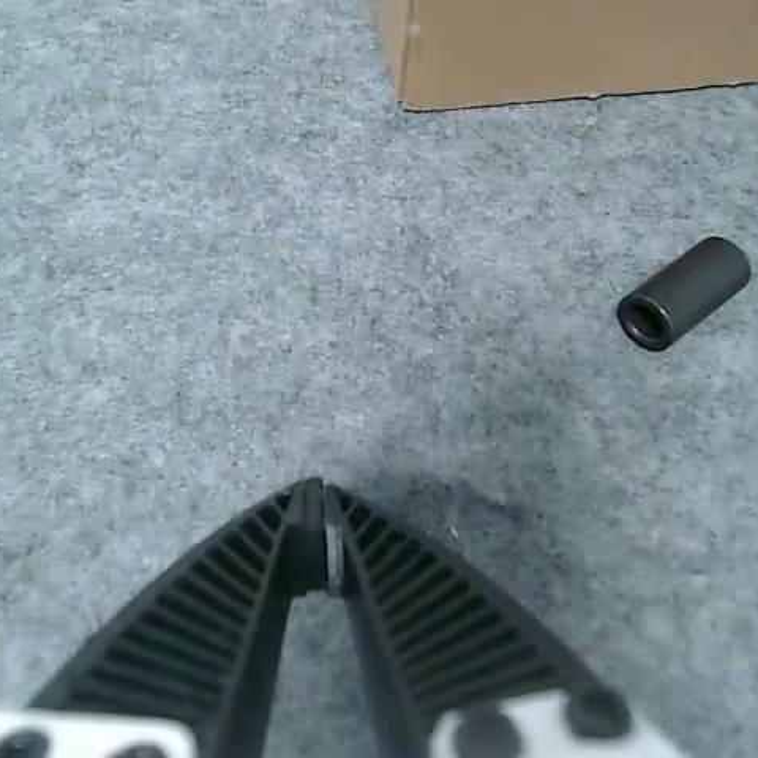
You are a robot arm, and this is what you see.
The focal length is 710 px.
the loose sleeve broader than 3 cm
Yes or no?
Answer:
No
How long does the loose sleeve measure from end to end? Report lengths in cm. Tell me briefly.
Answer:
Maybe 3.8 cm.
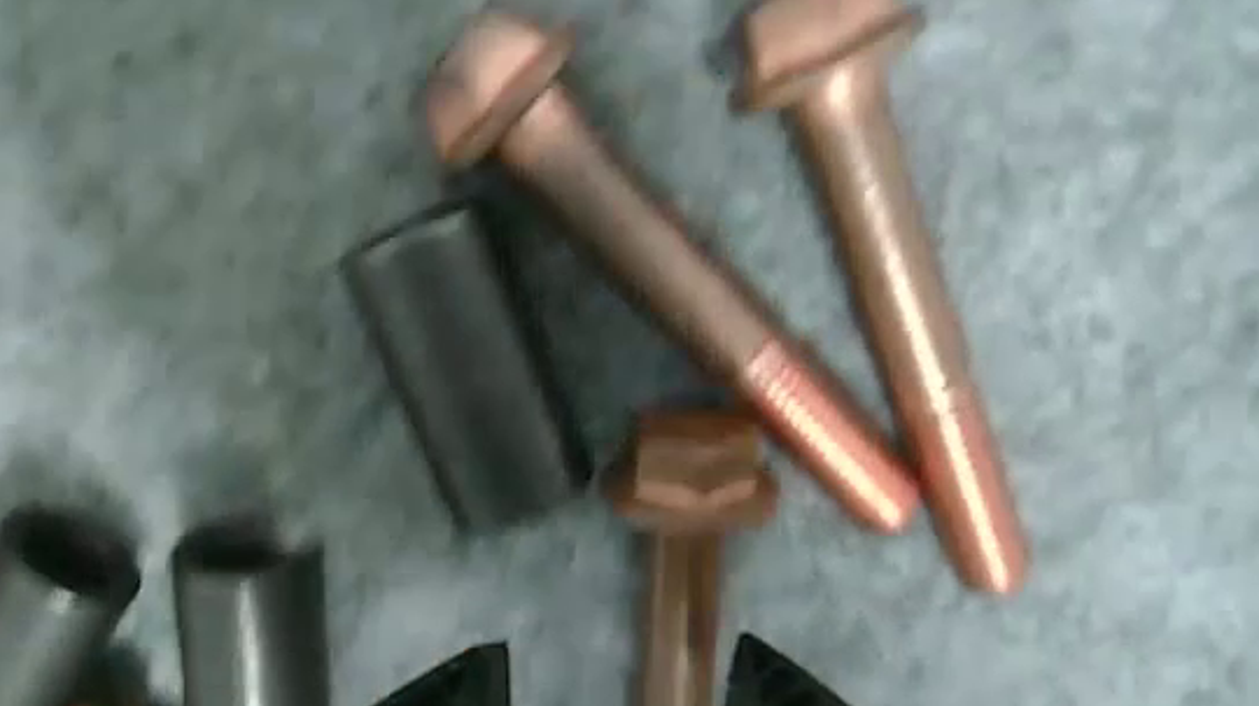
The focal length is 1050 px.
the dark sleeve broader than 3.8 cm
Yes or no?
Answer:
No
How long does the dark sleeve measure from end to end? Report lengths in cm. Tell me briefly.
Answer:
Maybe 3.5 cm.
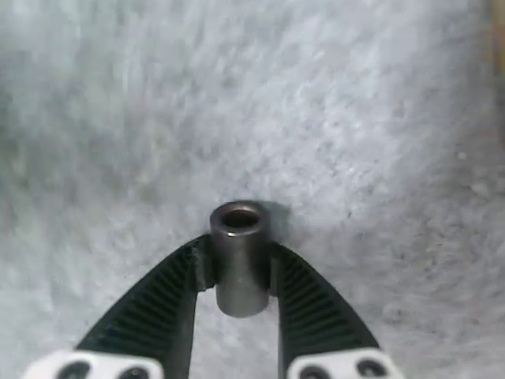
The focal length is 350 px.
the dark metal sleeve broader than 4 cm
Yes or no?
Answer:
No
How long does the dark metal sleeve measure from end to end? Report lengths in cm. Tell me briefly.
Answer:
Maybe 4.0 cm.
